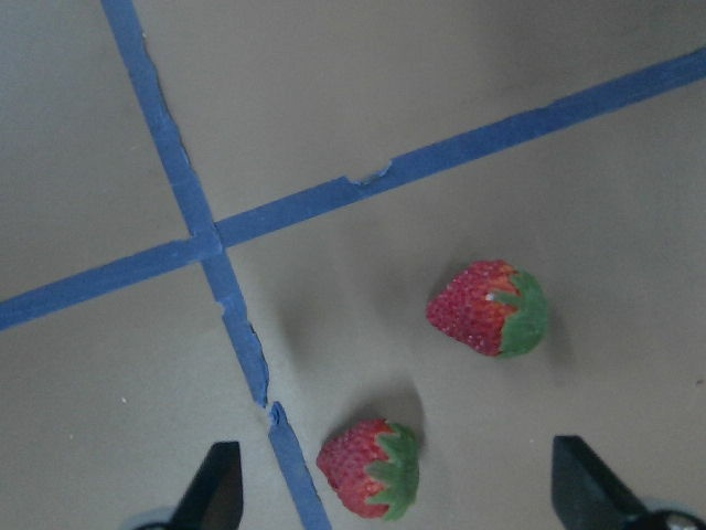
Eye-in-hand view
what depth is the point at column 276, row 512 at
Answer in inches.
7.7 inches
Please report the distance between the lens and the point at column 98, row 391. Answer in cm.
18.9 centimeters
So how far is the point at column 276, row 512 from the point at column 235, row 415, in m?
0.041 meters
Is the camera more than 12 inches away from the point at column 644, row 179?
No
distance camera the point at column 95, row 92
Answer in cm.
17.5 centimeters
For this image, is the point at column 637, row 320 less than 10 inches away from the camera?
Yes
